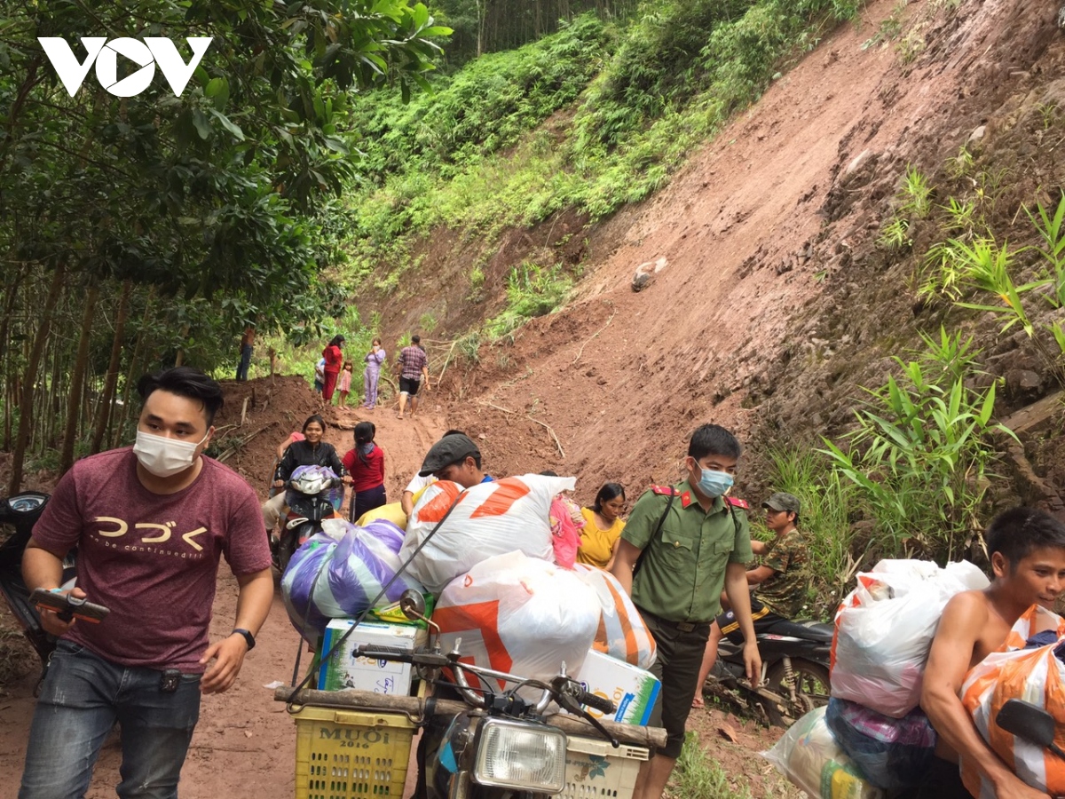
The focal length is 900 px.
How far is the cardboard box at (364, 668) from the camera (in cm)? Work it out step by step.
Opposite edges: (322, 643), (422, 643)
True size ~ 36.2 cm
Size in the image = 422 - 322 = 100 px
Depth = focal length * true size / size in the image = 900 * 36.2 / 100 = 325.8 cm
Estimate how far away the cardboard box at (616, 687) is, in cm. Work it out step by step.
Opposite edges: (578, 675), (654, 706)
True size ~ 29.5 cm
Size in the image = sqrt((654 - 578)**2 + (706 - 675)**2) = 82 px
Depth = focal length * true size / size in the image = 900 * 29.5 / 82 = 323.8 cm
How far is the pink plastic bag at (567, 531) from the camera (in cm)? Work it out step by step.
Opposite edges: (563, 495), (571, 569)
True size ~ 32.0 cm
Size in the image = sqrt((571 - 563)**2 + (569 - 495)**2) = 74 px
Depth = focal length * true size / size in the image = 900 * 32.0 / 74 = 389.2 cm
